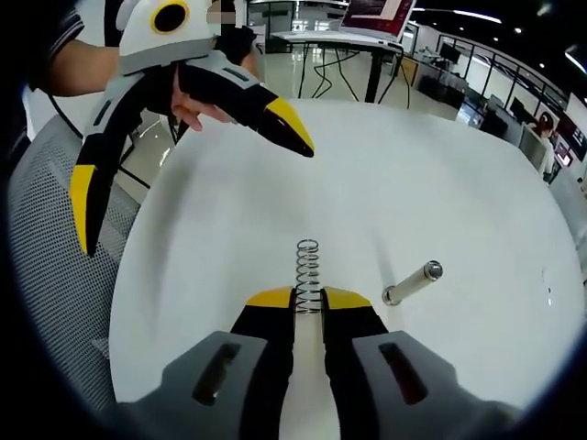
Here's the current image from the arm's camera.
depth of the pin at 413,283
Use cm. Digits only. Answer: 10.0
depth of point 327,242
Use cm. Digits only. Answer: 16.2
depth of point 342,170
Use cm. Digits only. Answer: 22.6
